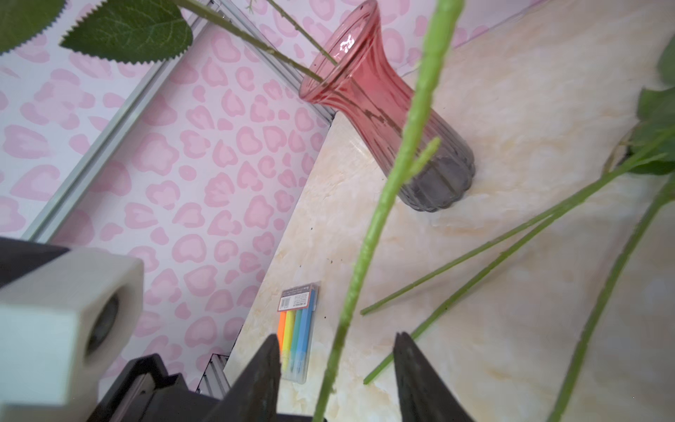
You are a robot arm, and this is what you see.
Prompt: Please give the horizontal and the vertical move that line up the jaws with the red vase.
A) left: 3cm, down: 9cm
B) left: 3cm, up: 9cm
C) right: 3cm, up: 9cm
D) right: 3cm, down: 9cm
Response: C)

Prompt: Check whether the stem at (615, 273) sits less than 32cm away from the jaw tips.
A) No
B) Yes
Response: B)

Prompt: Determine the axial distance between the fingertips and the red vase.
A) 17cm
B) 12cm
Response: A)

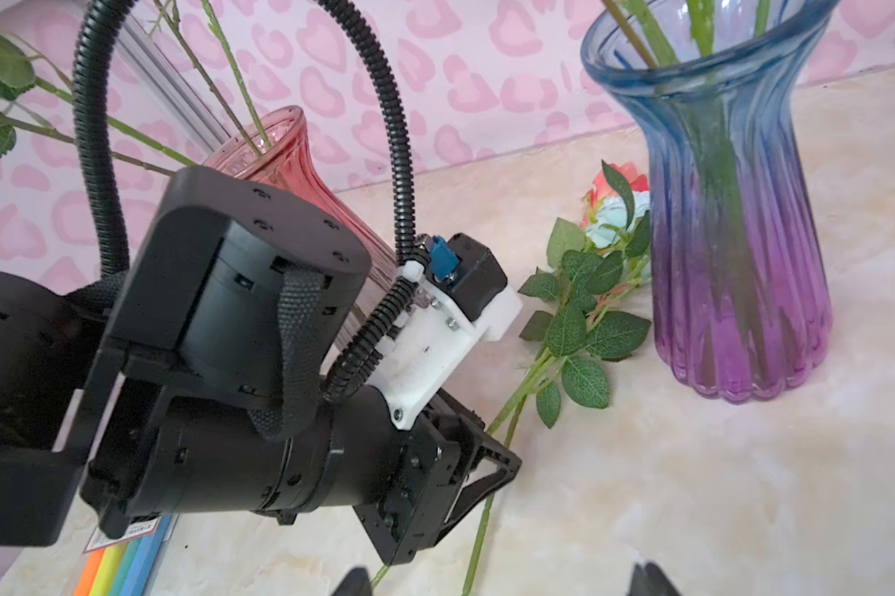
Prompt: Please give the horizontal and the vertical move that line up the jaws with the red vase at (281, 168).
A) left: 15cm, up: 2cm
B) right: 15cm, up: 2cm
Response: A)

Prompt: Check whether the blue-to-purple vase at (743, 310) sits less than 39cm away from the jaw tips.
A) Yes
B) No
Response: A)

Prompt: Determine the axial distance between the fingertips and the red vase at (281, 168).
A) 30cm
B) 4cm
C) 7cm
D) 15cm
Response: A)

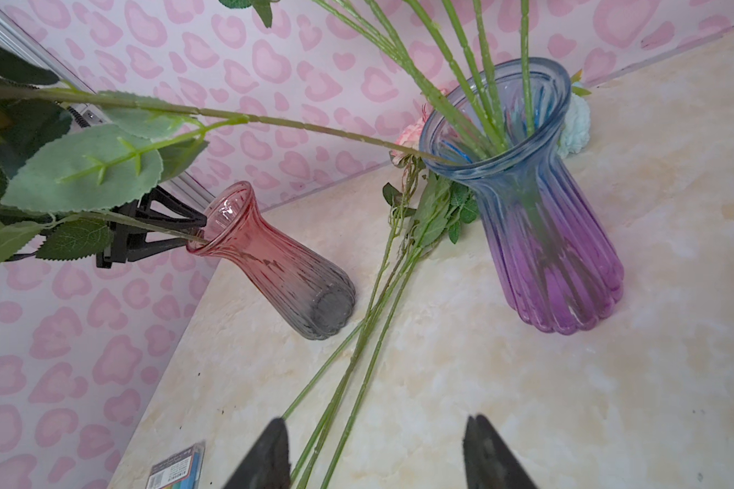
Prompt: Please give the horizontal and the vertical move that line up the jaws with the stem at (526, 77).
A) left: 11cm, down: 6cm
B) left: 11cm, up: 6cm
C) right: 11cm, down: 6cm
D) right: 11cm, up: 6cm
Response: D)

Prompt: Check whether the purple-blue vase at (559, 267) sits less than 57cm away from the jaw tips.
A) No
B) Yes
Response: B)

Prompt: Determine the axial distance between the fingertips and the red vase at (306, 288).
A) 4cm
B) 16cm
C) 8cm
D) 33cm
Response: D)

